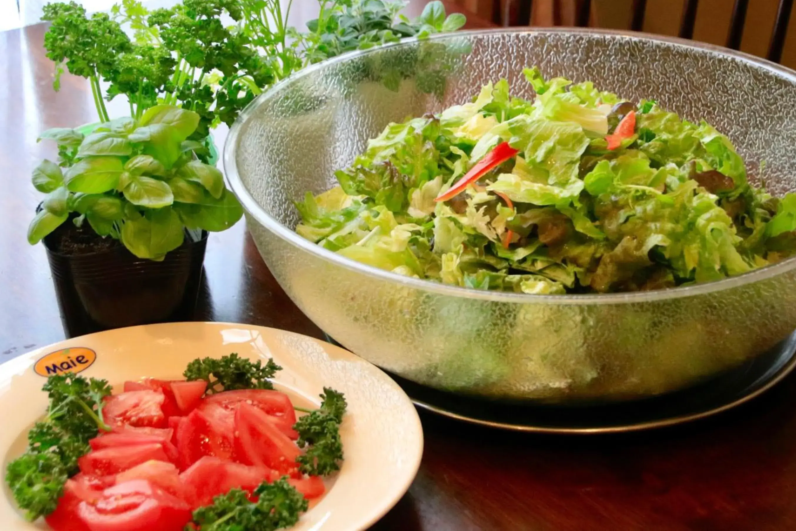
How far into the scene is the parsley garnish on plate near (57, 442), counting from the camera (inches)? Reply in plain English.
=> The distance between the lens and the parsley garnish on plate near (57, 442) is 27.1 inches.
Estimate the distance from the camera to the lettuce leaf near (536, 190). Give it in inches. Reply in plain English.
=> The lettuce leaf near (536, 190) is at a depth of 29.7 inches.
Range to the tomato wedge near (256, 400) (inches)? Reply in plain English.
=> As far as I can tell, the tomato wedge near (256, 400) is 28.2 inches from the camera.
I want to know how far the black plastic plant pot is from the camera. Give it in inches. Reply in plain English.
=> The picture puts the black plastic plant pot at a depth of 30.8 inches.
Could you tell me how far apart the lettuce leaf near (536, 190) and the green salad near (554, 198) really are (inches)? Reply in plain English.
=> The actual distance between the lettuce leaf near (536, 190) and the green salad near (554, 198) is close to 0.5 inches.
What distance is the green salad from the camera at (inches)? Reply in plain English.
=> From the lens, the green salad is about 29.5 inches away.
